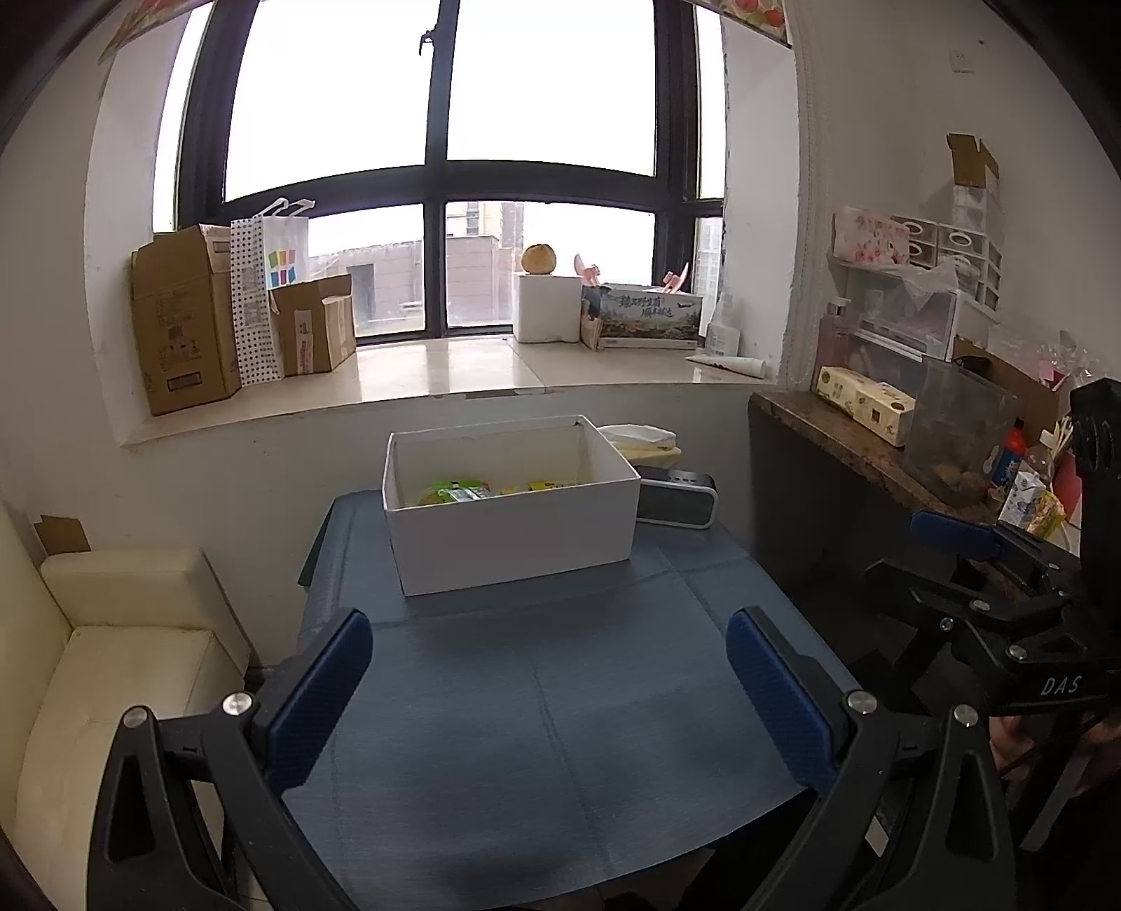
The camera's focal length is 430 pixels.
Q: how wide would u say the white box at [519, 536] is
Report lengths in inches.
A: The real-world width of the white box at [519, 536] is close to 10.8 inches.
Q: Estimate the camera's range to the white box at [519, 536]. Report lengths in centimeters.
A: Looking through the camera, the white box at [519, 536] is about 46.7 centimeters away.
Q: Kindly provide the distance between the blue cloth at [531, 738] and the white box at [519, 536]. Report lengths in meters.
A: The distance separating the blue cloth at [531, 738] and the white box at [519, 536] is roughly 0.217 meters.
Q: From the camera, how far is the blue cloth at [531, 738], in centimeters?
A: The z-distance from the camera to the blue cloth at [531, 738] is 32.2 centimeters.
